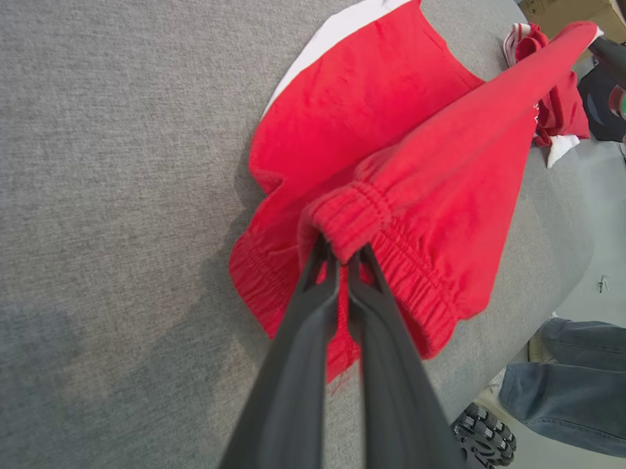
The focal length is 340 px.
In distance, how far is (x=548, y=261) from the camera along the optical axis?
366 millimetres

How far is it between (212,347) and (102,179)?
0.080 meters

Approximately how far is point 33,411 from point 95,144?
3.71 inches

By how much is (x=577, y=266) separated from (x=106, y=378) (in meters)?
0.529

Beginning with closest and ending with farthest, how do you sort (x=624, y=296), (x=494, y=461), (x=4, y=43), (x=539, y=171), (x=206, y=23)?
(x=4, y=43), (x=206, y=23), (x=539, y=171), (x=494, y=461), (x=624, y=296)

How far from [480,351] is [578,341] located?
2.195 feet

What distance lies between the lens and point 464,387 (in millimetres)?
259

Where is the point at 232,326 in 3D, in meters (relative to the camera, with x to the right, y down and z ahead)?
(-0.036, 0.041, 0.152)

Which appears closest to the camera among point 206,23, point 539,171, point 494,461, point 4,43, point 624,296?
point 4,43

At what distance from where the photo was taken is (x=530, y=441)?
2.530 feet

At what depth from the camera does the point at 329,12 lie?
215 mm

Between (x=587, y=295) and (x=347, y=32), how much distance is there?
1.413 m

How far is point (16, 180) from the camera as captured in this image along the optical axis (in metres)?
0.114

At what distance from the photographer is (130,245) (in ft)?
0.433

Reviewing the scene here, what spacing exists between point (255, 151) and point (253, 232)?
1.70 inches

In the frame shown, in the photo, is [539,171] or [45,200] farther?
[539,171]

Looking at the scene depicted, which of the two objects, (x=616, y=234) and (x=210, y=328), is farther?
(x=616, y=234)

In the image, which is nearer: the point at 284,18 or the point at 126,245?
the point at 126,245

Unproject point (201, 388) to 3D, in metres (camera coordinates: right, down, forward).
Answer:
(-0.046, 0.064, 0.142)

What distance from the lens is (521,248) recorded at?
1.071 feet

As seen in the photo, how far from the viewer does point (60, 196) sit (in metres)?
0.121

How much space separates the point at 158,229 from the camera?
13.8 centimetres

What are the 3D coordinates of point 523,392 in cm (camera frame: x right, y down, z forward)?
(41.5, 31.3, 64.0)
